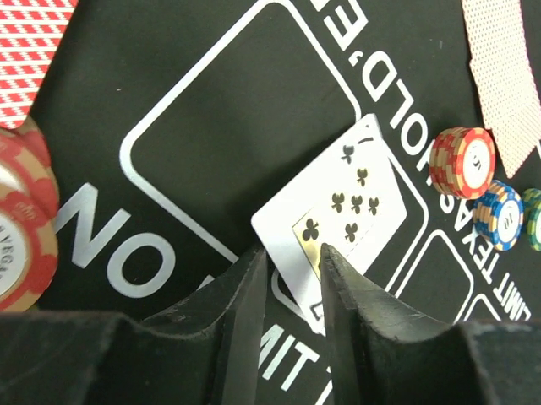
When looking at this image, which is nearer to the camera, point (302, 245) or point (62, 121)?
point (62, 121)

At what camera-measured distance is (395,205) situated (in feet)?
0.63

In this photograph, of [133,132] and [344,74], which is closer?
[133,132]

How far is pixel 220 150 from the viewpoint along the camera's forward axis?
0.14 metres

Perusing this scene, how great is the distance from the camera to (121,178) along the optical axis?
4.83 inches

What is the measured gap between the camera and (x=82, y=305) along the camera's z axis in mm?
121

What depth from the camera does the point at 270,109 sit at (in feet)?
0.49

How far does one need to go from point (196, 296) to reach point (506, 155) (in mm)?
238

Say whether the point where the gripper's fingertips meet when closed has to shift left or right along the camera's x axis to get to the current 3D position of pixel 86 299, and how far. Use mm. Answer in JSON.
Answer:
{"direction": "left", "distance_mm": 67}

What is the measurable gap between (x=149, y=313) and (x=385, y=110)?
14.2 cm

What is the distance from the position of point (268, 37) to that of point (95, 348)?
137mm

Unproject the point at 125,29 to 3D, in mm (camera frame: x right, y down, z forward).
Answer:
(-45, -54, 119)

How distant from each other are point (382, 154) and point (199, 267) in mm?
105

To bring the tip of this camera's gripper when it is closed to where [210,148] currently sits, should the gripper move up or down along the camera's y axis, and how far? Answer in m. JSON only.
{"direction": "up", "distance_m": 0.048}

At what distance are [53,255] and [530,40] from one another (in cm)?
31.6

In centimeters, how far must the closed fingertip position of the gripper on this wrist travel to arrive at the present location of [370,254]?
5.6

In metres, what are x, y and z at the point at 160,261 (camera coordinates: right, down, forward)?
(-0.039, 0.021, 0.132)

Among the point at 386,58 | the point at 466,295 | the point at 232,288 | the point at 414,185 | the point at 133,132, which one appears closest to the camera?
the point at 232,288

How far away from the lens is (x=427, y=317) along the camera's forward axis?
0.252 ft

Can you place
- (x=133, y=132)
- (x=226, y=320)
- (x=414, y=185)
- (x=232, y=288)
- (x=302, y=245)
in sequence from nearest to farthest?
(x=226, y=320) < (x=232, y=288) < (x=133, y=132) < (x=302, y=245) < (x=414, y=185)

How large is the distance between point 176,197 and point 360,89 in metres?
0.10

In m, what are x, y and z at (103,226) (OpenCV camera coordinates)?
(-0.054, 0.008, 0.121)

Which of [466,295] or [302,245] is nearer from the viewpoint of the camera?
[302,245]

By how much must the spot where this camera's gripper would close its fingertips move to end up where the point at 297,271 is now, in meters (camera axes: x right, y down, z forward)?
(0.004, 0.002, 0.011)

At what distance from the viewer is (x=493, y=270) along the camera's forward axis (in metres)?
0.26

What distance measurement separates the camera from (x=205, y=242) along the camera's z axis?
0.461 ft

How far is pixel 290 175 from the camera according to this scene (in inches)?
6.18
